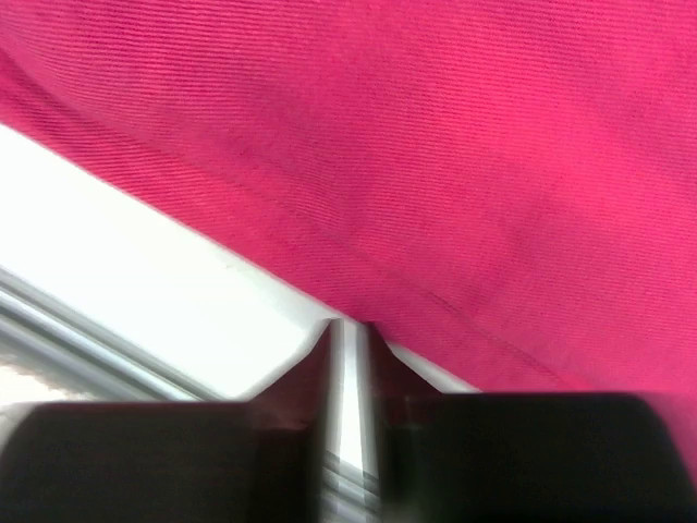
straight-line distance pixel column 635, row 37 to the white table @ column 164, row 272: 0.17m
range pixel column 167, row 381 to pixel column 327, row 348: 0.11m
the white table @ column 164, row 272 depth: 0.16m
